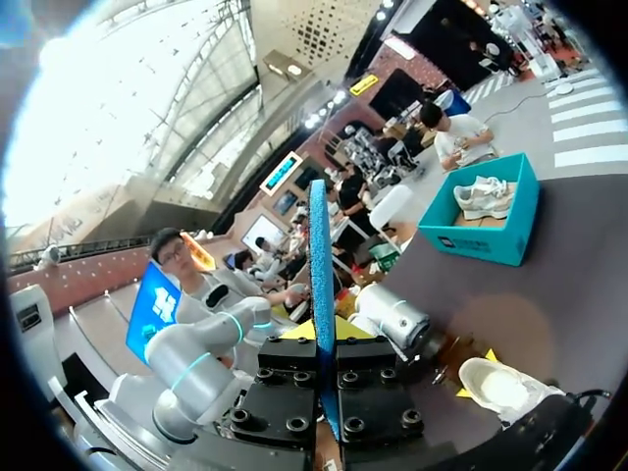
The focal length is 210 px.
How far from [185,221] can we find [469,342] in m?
7.51

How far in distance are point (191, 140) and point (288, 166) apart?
3.67 meters

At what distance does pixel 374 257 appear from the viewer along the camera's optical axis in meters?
2.27

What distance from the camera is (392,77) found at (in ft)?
15.54

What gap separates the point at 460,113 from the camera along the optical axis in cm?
213.4

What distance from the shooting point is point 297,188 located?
7.27 m

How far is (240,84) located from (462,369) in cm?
695.1

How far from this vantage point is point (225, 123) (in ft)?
16.12

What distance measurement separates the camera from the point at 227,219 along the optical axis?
7.43m

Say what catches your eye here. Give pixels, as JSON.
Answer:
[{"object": "edge-on insole", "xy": [319, 285]}]

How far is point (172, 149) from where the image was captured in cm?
392.2

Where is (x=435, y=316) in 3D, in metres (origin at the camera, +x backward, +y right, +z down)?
(-0.522, 0.316, 0.221)

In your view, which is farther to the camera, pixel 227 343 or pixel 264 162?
pixel 264 162

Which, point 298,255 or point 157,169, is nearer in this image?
point 298,255

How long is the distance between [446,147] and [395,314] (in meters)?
1.62

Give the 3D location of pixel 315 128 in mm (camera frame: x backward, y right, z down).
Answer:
(-6415, -435, -3937)

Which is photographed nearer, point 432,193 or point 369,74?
point 432,193

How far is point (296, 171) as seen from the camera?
714.5cm
